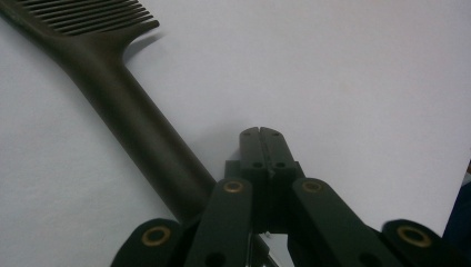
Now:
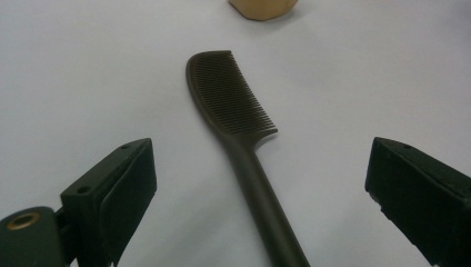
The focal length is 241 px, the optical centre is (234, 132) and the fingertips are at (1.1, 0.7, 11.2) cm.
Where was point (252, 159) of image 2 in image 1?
[121, 76]
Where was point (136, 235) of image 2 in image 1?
out of view
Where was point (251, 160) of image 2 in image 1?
[119, 78]
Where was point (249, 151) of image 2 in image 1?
[113, 64]
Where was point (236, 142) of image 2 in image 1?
[83, 51]
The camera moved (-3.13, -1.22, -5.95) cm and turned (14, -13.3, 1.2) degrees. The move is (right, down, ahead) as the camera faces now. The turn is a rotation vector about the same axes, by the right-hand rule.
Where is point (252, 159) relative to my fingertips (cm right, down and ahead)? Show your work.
Same point in image 1: (121, 76)
Lens distortion: small
Without the rotation = (121, 76) rotated by (-14, 13.3, -1.2) degrees = (185, 140)
Disparity in x = 185 - 252 = -67 px
Pixels from centre = 185 - 234 = -49 px
Depth = (focal length * move right - pixels from centre * move ahead) / disparity = (241 * (-3.13) - (-49) * (-5.95)) / (-67) = (-754.33 - 291.55) / (-67) = -1045.88 / (-67) = 15.6 cm
Right of the camera = (x - centre x) * depth / focal length = (252 - 234) * 15.6 / 241 = 1.2 cm
Down from the camera = (y - centre y) * depth / focal length = (159 - 132) * 15.6 / 241 = 1.7 cm
Offset = (right, down, depth) - fingertips = (1.2, 1.7, 15.6) - (1.1, 0.7, 11.2) = (0.1, 1.0, 4.4) cm
Between the fingers? no
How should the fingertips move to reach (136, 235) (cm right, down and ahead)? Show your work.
Same point in image 1: out of view, so can't triangulate
Depth ~ 14.0 cm
Right of the camera = (x - centre x) * depth / focal length = (136 - 234) * 14.0 / 241 = -5.7 cm
Down from the camera = (y - centre y) * depth / focal length = (235 - 132) * 14.0 / 241 = 6.0 cm
Offset = (right, down, depth) - fingertips = (-5.7, 6.0, 14.0) - (1.1, 0.7, 11.2) = (-6.8, 5.3, 2.8) cm
Between the fingers? no
